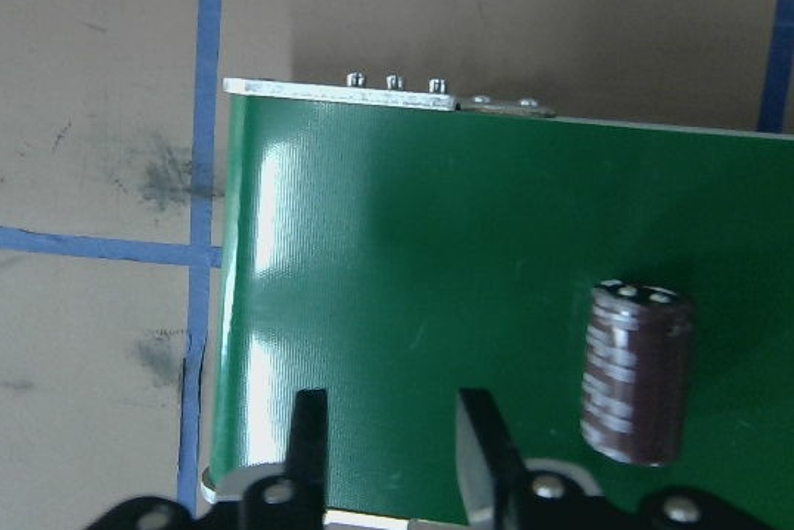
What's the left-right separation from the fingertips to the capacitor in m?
0.082 meters to the right
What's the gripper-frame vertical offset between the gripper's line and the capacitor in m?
0.007 meters up
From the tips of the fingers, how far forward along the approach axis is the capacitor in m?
approximately 0.053 meters
